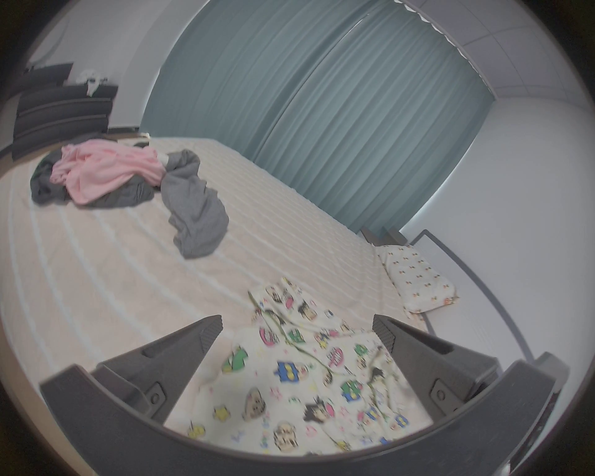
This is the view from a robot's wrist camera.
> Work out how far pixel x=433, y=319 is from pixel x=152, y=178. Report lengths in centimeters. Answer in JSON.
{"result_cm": 151.5}
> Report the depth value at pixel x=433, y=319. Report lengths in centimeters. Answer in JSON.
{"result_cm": 77.0}
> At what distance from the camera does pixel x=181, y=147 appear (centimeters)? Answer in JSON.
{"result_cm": 66.8}
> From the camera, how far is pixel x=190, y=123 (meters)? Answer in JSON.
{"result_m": 1.255}
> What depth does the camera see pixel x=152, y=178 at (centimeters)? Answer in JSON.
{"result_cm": 32.5}
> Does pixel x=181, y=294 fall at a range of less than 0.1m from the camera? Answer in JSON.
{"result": false}
